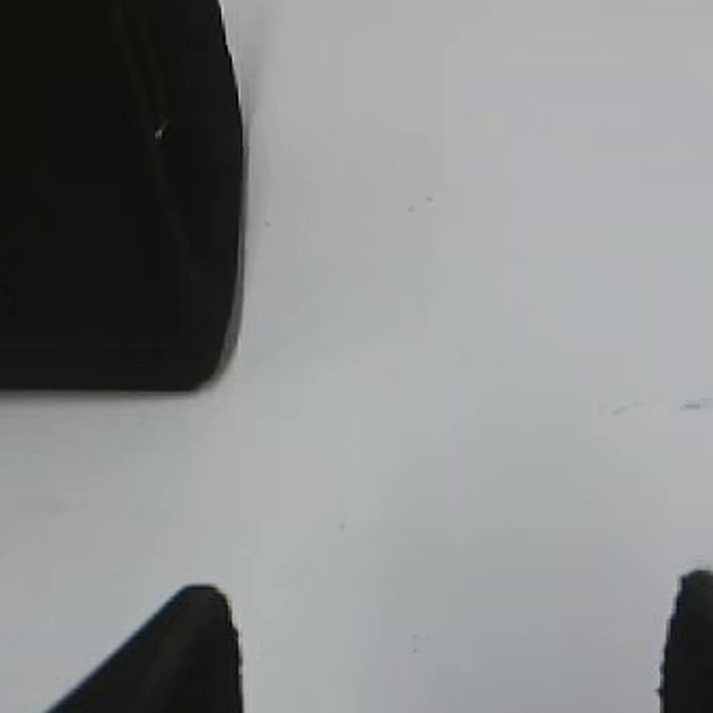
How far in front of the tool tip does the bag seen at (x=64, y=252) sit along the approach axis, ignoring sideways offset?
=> 248 mm.
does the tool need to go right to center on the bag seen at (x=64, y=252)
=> No
